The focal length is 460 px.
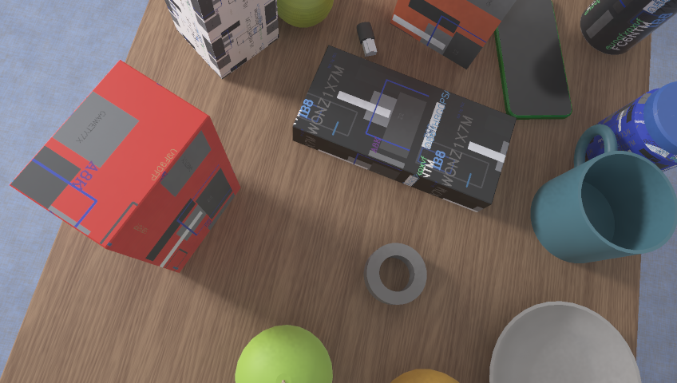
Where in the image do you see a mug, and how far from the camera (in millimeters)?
(610, 204), 462 millimeters

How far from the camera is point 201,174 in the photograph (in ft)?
1.047

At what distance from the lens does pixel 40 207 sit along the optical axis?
1139 mm

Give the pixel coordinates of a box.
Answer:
[405, 129]

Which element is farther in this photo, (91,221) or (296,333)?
(296,333)

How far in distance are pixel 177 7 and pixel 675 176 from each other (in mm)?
1443

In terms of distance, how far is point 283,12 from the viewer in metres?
0.449

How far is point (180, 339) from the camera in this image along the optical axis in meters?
0.398

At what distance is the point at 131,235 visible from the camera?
27.1 centimetres

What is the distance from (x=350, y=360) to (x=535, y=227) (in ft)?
0.716

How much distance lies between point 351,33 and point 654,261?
1.194 meters

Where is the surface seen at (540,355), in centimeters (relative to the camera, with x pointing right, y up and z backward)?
(18.3, -14.9, -41.9)

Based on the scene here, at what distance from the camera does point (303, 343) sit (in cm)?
35.1

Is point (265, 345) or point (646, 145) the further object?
point (646, 145)

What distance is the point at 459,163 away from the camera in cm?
42.4

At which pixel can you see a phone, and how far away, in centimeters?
(532,62), 49.1 centimeters

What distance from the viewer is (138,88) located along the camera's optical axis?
27.4 centimetres

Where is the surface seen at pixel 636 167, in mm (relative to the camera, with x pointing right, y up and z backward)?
(262, 21, -406)

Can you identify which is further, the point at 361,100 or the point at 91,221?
the point at 361,100

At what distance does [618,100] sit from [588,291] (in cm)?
21.1
